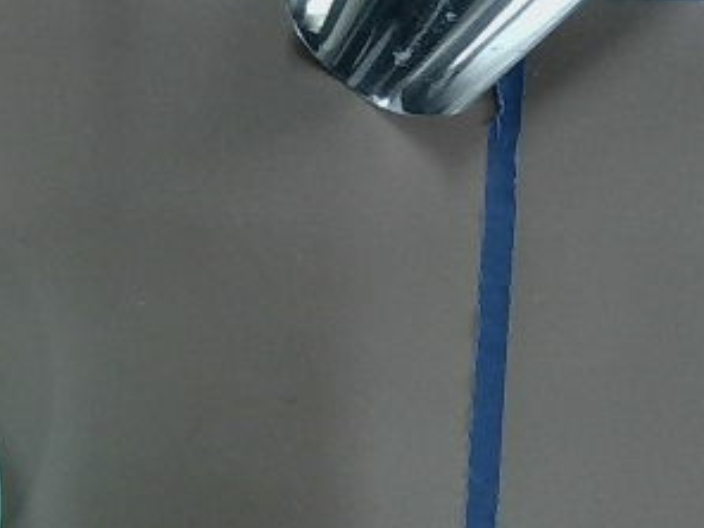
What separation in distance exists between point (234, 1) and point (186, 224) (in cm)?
7.3

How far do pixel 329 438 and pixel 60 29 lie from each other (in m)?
0.157

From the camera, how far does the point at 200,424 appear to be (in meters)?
0.358

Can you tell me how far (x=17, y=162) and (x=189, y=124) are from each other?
58mm

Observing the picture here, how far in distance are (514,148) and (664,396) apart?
0.089 metres

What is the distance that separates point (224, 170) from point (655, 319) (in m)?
0.143

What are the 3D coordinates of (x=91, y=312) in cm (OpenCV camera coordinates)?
(-8.4, 1.5, 36.0)

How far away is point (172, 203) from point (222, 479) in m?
0.089

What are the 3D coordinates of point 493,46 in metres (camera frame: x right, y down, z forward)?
(0.042, -0.064, 0.319)

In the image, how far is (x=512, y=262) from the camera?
344 millimetres

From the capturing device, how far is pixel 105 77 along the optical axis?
0.352 m

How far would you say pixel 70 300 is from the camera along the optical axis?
0.360 m

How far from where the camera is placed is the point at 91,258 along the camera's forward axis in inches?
14.09

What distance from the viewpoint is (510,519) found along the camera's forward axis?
13.80 inches

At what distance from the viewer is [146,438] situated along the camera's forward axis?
361 millimetres

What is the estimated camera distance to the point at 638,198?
0.339 metres

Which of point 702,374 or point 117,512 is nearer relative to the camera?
point 702,374

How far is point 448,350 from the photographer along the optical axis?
1.143ft

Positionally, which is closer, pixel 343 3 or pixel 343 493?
pixel 343 3

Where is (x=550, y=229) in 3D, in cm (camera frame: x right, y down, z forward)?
(6.2, -1.1, 34.2)

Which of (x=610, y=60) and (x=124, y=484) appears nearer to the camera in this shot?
(x=610, y=60)
